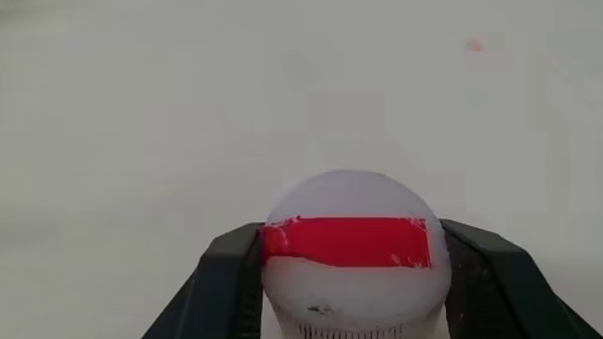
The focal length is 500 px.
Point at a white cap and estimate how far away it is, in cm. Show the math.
Pixel: (356, 312)
Edge pixels: (263, 275), (450, 275)
Apparent size = 450 - 263 = 187 px
Physical size ≈ 3.2 cm
Distance from the camera = focal length * physical size / apparent size = 500 * 3.2 / 187 = 8.6 cm
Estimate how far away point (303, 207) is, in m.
0.088
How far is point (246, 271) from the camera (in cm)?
7.6
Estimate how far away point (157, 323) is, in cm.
6.8
